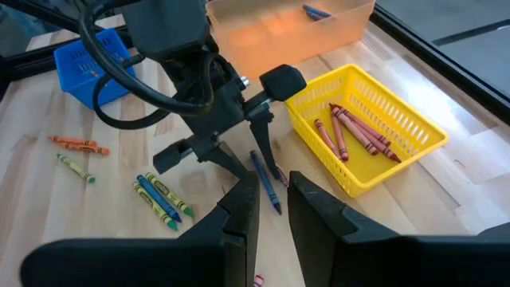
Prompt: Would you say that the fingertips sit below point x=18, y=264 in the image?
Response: No

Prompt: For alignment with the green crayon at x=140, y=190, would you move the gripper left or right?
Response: Left

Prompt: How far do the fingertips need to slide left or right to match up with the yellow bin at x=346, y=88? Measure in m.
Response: 0.117 meters right

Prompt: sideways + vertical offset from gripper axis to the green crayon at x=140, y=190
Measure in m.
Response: 0.151 meters left and 0.115 meters down

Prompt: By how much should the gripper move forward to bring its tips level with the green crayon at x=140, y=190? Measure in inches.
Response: ~7.3 inches

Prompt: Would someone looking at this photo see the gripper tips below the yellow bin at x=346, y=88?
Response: Yes

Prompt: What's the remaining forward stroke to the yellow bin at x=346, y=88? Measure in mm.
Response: ~264 millimeters

